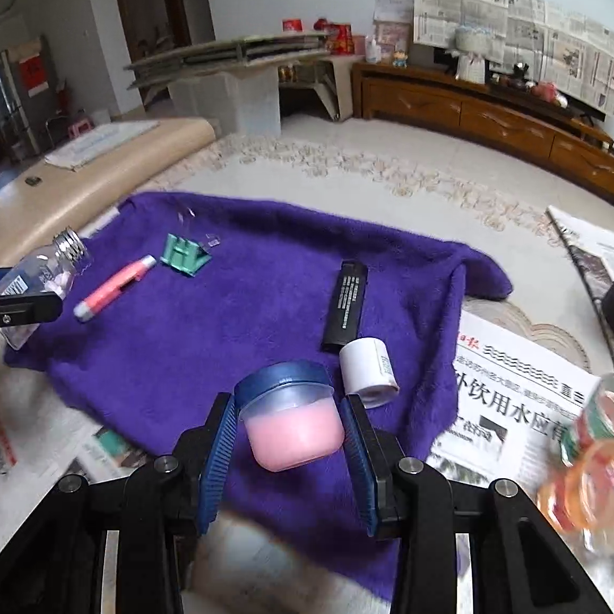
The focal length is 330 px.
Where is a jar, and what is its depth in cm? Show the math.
Position in the image: (286, 407)
Edges: (273, 364), (305, 463)
Size in the image = √((305 - 273)² + (463 - 364)²) = 104 px
Physical size ≈ 3.6 cm
Distance = focal length × physical size / size in the image = 330 × 3.6 / 104 = 11.4 cm
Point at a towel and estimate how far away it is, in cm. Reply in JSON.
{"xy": [148, 366], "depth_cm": 21.3}
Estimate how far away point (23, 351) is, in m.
0.226
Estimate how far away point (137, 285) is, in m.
0.269
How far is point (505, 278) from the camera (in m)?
0.215
